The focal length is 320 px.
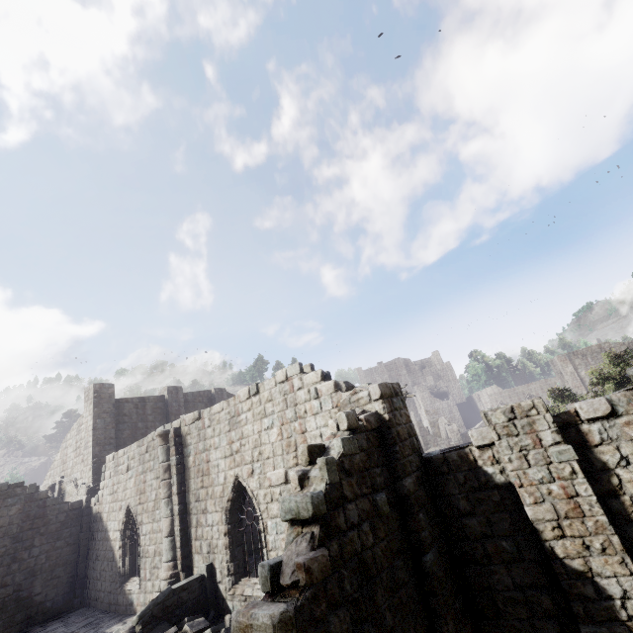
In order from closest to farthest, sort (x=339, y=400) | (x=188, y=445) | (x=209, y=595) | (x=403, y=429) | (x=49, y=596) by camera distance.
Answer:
(x=403, y=429), (x=339, y=400), (x=209, y=595), (x=188, y=445), (x=49, y=596)

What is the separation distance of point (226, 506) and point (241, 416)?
10.0 feet

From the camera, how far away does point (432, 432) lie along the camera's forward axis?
191 ft

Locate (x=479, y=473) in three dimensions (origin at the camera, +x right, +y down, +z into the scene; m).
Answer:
(3.90, 3.76, 7.58)

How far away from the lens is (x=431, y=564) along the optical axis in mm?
6535

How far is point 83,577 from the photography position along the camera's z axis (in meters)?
16.6

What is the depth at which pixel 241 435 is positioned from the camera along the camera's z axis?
440 inches

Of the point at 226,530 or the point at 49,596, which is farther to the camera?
the point at 49,596

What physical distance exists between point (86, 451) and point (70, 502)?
2.94 metres

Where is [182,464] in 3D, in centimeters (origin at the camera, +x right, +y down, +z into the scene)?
(-550, 607, 1300)

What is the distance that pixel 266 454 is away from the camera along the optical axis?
1030 cm

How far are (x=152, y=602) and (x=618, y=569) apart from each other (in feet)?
38.1

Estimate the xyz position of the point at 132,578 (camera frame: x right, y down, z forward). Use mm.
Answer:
(-8410, 11927, 14430)

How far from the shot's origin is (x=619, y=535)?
6324 mm

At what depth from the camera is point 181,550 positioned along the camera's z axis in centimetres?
1173

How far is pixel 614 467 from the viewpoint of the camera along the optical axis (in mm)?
6617

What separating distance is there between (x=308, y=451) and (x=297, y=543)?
1.63m

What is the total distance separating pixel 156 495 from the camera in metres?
13.9

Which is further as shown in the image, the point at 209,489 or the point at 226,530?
the point at 209,489

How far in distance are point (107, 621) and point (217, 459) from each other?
938 centimetres

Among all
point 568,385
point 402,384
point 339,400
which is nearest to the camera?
point 339,400

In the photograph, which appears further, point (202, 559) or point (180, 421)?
point (180, 421)

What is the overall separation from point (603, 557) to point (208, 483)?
37.2ft
